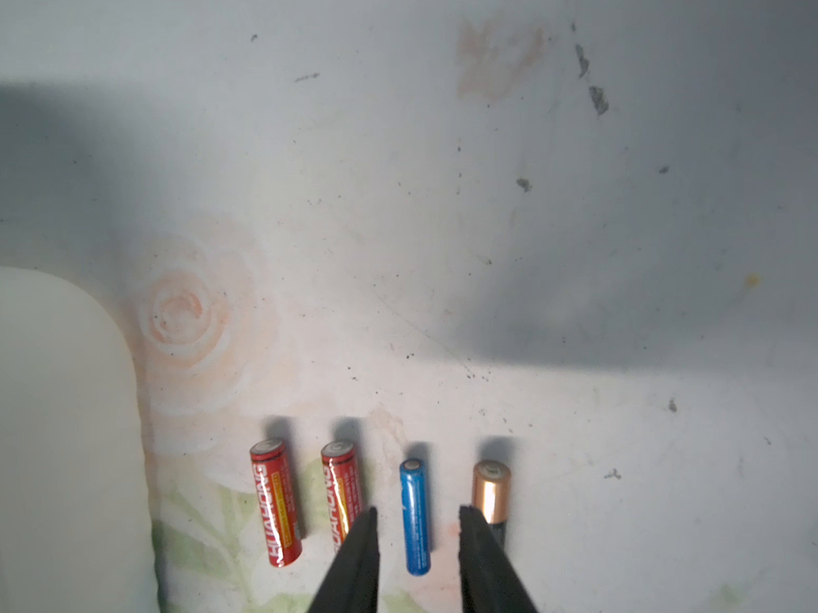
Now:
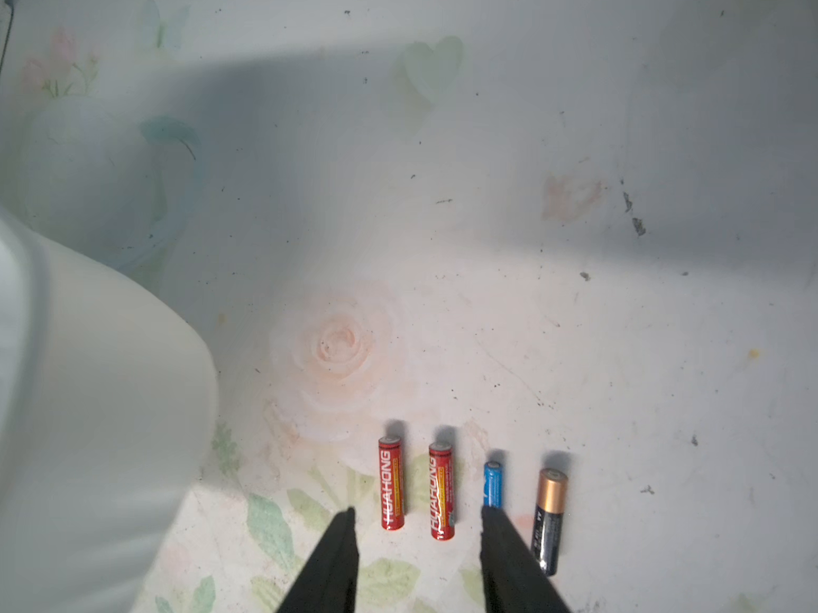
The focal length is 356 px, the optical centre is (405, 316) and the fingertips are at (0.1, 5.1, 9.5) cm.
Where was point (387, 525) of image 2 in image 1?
[275, 560]
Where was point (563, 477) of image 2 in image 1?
[504, 473]
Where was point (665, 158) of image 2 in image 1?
out of view
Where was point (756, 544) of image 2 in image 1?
[744, 525]
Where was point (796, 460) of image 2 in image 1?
[796, 417]
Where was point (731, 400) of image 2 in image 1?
[719, 347]
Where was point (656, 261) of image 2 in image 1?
[624, 153]
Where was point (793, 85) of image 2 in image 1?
out of view
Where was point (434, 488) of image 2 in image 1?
[333, 505]
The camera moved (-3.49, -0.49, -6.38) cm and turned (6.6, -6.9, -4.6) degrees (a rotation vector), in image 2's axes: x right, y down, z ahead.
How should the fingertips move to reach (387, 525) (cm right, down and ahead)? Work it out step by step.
In image 1: (275, 560)
Lens distortion: small
Corrected for the turn = (275, 560) rotated by (-6.6, 6.9, 4.6) degrees = (291, 603)
Disparity in x = 291 - 387 = -96 px
Pixels from centre = 291 - 405 = -114 px
Depth = (focal length * move right - pixels from centre * move ahead) / disparity = (356 * (-3.49) - (-114) * (-6.38)) / (-96) = (-1242.44 - 727.32) / (-96) = -1969.76 / (-96) = 20.5 cm
Right of the camera ~ -1.0 cm
Down from the camera ~ 11.2 cm
From the fingertips = (right, down, depth) - fingertips = (-1.0, 11.2, 20.5) - (0.1, 5.1, 9.5) = (-1.1, 6.1, 11.0) cm
Would the fingertips close on that exact spot? no
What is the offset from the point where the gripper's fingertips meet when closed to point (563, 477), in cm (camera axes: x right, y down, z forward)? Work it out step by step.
In image 1: (504, 473)
Lens distortion: small
Corrected for the turn = (504, 473) rotated by (-6.6, 6.9, 4.6) degrees = (544, 543)
Disparity in y = 543 - 477 = 66 px
Pixels from centre = 543 - 316 = 227 px
Depth = (focal length * move down - pixels from centre * move ahead) / disparity = (356 * (-0.49) - 227 * (-6.38)) / 66 = (-174.44 - (-1448.26)) / 66 = 1273.82 / 66 = 19.3 cm
Right of the camera ~ 8.6 cm
Down from the camera ~ 8.2 cm
From the fingertips = (right, down, depth) - fingertips = (8.6, 8.2, 19.3) - (0.1, 5.1, 9.5) = (8.5, 3.1, 9.8) cm
Would the fingertips close on that exact spot? no
